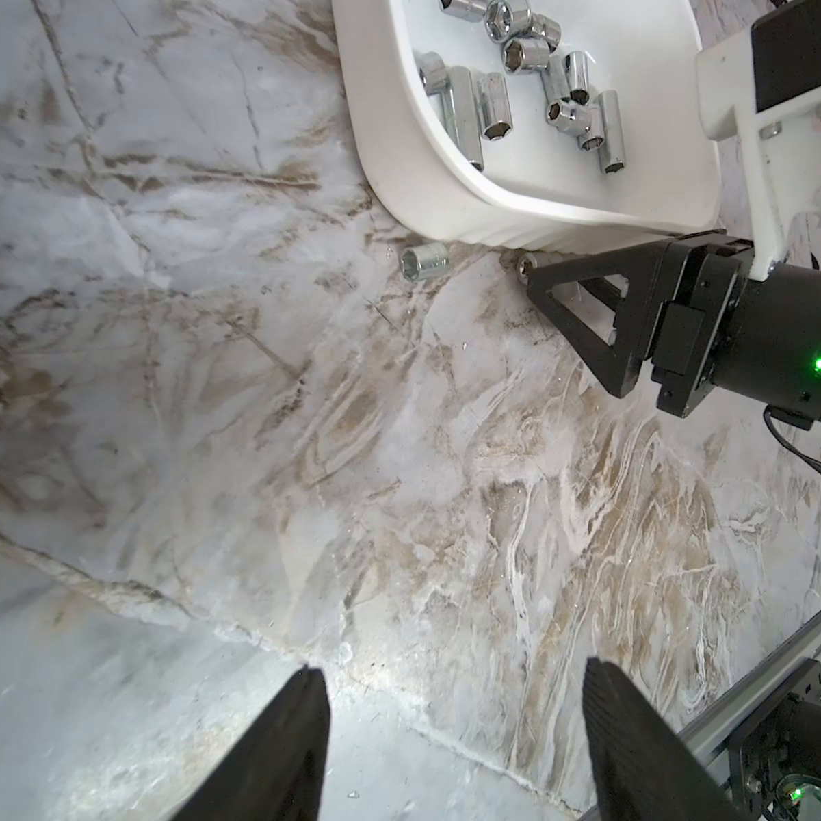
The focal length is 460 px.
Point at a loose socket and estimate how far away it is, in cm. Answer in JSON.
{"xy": [423, 261], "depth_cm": 21.9}
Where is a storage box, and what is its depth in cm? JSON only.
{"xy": [449, 200], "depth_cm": 19.0}
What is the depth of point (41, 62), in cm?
15.2
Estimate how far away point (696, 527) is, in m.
0.373
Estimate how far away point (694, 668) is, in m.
0.355
